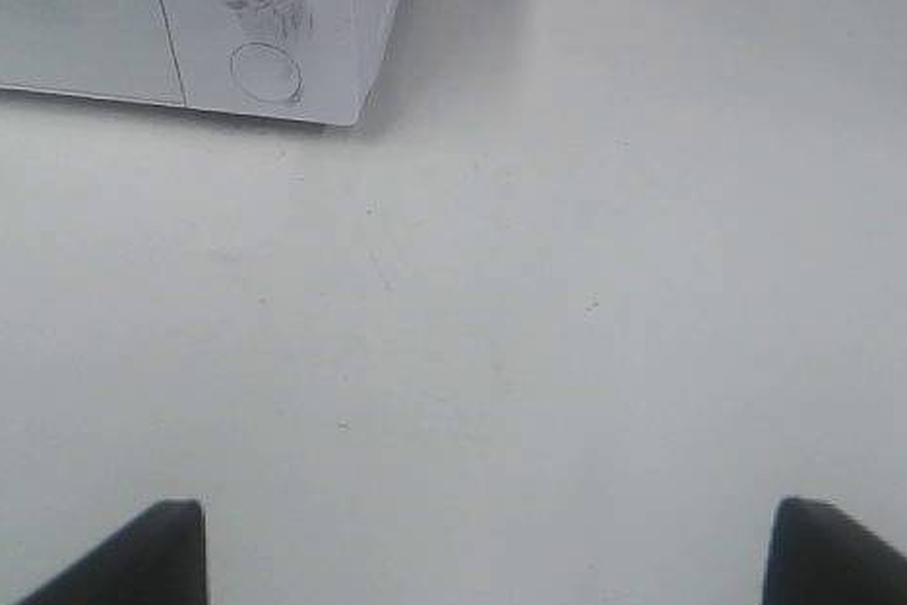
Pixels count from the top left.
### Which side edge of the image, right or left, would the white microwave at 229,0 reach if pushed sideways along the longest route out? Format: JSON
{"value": "right"}

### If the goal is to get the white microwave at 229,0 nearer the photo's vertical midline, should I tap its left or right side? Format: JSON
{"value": "left"}

